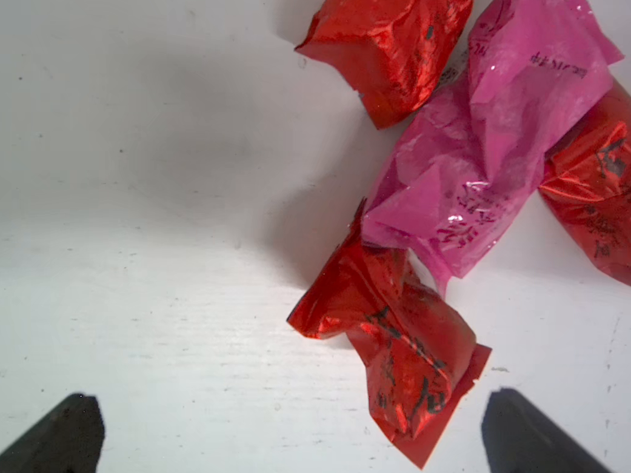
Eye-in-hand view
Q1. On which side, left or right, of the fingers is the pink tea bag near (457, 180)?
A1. right

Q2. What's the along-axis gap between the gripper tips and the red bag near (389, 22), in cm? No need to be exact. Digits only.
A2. 9

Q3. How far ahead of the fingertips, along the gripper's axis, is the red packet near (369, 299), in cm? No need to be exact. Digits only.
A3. 5

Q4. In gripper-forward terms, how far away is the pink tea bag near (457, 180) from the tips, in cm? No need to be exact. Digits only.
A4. 7

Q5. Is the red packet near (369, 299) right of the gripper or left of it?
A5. right

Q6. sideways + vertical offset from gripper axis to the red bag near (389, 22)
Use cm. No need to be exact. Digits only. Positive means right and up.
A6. +3, +7

